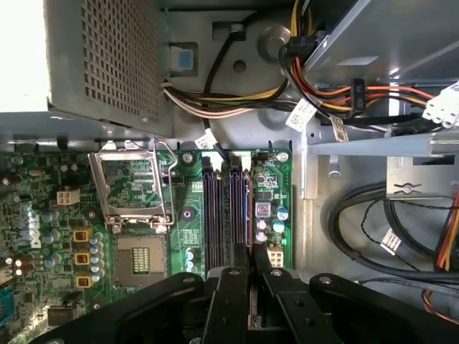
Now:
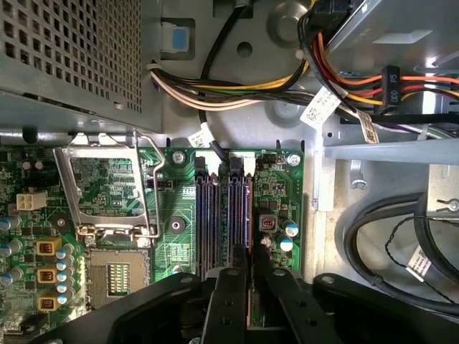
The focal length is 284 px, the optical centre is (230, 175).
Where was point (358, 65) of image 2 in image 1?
[332, 78]
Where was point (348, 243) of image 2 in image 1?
[332, 225]
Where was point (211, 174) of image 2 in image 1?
[215, 170]
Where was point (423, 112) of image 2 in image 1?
[389, 113]
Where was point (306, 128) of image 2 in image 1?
[292, 130]
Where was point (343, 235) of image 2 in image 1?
[327, 219]
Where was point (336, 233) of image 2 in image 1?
[321, 217]
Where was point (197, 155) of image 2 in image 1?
[203, 155]
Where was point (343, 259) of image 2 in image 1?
[328, 239]
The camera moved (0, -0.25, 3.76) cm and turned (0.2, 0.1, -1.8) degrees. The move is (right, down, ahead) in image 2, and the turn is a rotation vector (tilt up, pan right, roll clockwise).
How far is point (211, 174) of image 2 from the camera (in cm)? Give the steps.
In image 1: (215, 170)
Lens distortion: small
With the camera's turn undone = (215, 170) rotated by (-0.2, -0.1, 1.8) degrees = (215, 171)
Disparity in x = 215 - 211 = 4 px, too small to triangulate
Estimated depth: about 16.6 cm
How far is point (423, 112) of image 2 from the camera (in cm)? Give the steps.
In image 1: (389, 113)
Lens distortion: small
With the camera's turn undone = (389, 113) rotated by (-0.2, -0.1, 1.8) degrees = (390, 119)
Disparity in x = 390 - 423 = -33 px
Pixels from centre = 390 - 230 = 160 px
Depth = (focal length * move right - pixels from centre * move ahead) / disparity = (284 * 0 - 160 * 3.76) / (-33) = (0 - 601.6) / (-33) = -601.6 / (-33) = 18.2 cm
